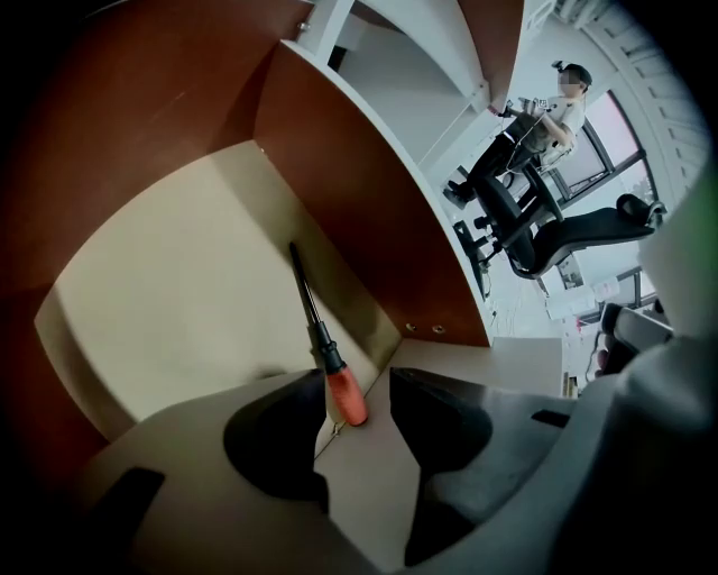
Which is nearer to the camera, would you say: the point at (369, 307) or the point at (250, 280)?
point at (250, 280)
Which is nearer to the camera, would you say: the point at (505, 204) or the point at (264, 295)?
point at (264, 295)
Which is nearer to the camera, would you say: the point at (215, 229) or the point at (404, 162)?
point at (404, 162)
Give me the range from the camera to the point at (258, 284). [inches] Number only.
4.5
